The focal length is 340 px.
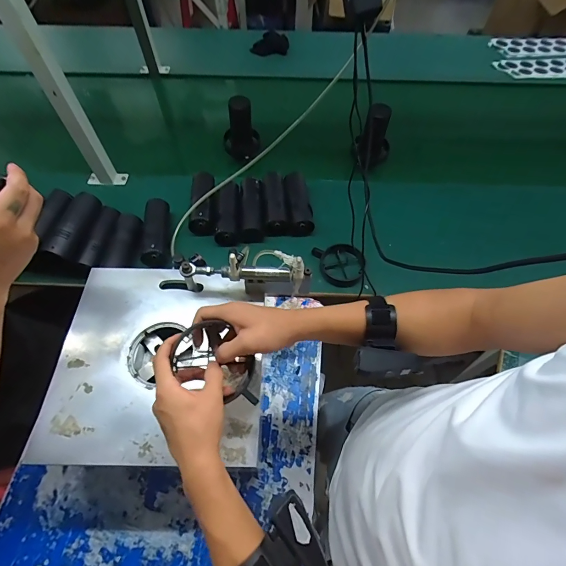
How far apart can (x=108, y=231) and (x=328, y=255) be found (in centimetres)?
49.5

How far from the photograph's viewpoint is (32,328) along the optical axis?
840 millimetres

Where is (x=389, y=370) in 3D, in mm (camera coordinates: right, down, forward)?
(120, 99, 384)

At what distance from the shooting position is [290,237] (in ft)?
2.614

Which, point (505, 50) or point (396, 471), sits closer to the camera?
point (396, 471)

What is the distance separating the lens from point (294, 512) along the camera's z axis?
12.54 inches

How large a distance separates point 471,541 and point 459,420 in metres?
0.079

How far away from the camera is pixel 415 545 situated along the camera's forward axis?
0.272 metres

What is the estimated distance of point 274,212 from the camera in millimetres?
774

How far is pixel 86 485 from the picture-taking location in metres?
0.558

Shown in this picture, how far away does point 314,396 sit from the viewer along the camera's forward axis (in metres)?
0.631

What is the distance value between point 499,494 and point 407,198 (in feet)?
2.738

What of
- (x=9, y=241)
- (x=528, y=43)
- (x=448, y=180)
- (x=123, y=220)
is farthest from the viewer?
(x=528, y=43)

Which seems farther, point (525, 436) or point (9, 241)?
point (9, 241)

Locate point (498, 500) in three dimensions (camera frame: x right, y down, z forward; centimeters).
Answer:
(13.4, 13.5, 21.2)

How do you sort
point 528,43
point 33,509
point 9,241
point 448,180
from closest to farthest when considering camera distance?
point 9,241
point 33,509
point 448,180
point 528,43

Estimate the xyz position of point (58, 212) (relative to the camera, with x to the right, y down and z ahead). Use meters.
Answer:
(-0.485, -0.153, 0.734)

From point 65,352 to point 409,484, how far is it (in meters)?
0.493

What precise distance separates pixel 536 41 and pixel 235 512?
5.719ft

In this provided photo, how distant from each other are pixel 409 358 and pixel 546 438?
0.193m

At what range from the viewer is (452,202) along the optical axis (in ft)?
3.014

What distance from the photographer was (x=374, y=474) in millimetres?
348

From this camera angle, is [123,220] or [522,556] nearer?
[522,556]
